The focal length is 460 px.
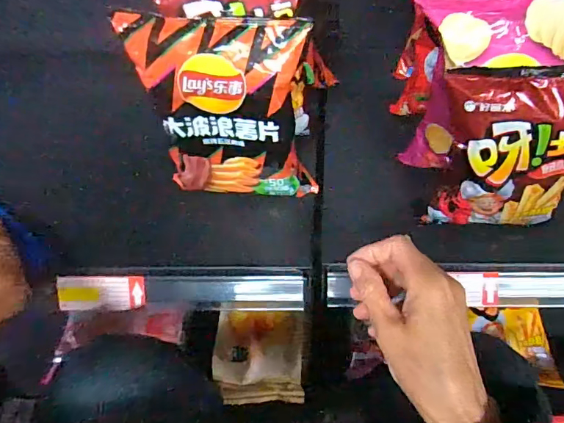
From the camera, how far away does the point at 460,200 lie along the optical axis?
0.43m

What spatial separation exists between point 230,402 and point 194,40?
50.4cm

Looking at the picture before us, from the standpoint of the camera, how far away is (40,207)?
0.69 meters

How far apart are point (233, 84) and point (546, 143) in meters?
0.27

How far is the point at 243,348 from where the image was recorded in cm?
69.5

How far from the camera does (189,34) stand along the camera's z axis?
1.304 ft

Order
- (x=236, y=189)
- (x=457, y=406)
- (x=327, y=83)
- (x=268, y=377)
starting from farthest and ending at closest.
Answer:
(x=268, y=377) > (x=327, y=83) > (x=236, y=189) > (x=457, y=406)

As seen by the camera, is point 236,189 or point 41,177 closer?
point 236,189

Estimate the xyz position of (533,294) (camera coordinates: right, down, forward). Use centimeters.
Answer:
(38.6, 12.7, 66.5)

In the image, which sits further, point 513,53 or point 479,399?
point 513,53

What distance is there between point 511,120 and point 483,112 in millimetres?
24

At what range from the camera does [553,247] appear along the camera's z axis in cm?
61.8

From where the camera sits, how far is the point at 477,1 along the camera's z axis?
15.02 inches

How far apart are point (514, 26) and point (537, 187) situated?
14.4 cm

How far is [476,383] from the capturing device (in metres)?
0.30

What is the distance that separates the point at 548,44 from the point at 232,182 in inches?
12.93

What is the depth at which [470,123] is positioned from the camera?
36.8cm

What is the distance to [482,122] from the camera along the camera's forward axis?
1.193ft

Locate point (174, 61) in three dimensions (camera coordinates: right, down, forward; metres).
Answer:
(-0.090, -0.129, 0.407)

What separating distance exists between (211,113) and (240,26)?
0.08m

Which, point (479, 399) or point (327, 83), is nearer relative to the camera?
point (479, 399)

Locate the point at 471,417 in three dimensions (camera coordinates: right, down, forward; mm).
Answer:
(124, 135, 289)

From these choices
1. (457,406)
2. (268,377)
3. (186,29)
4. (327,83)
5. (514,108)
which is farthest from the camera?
(268,377)
